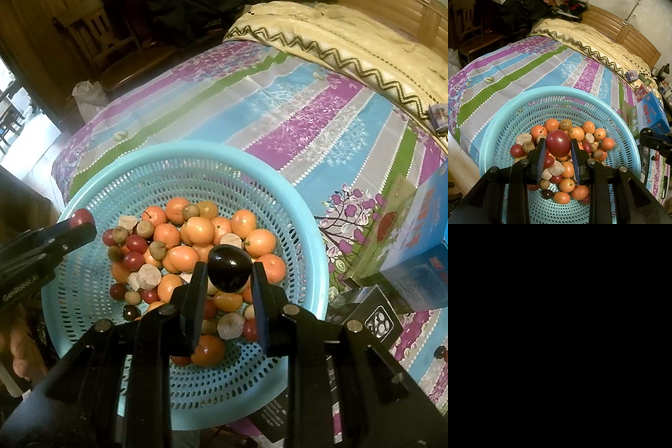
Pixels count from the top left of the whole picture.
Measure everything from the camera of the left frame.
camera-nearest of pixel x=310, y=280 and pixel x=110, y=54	pixel x=310, y=280
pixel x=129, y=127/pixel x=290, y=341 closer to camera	pixel x=290, y=341
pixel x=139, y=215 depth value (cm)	33.2
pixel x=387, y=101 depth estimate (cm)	40.6
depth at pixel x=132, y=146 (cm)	41.4
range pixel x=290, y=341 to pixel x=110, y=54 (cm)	146.1
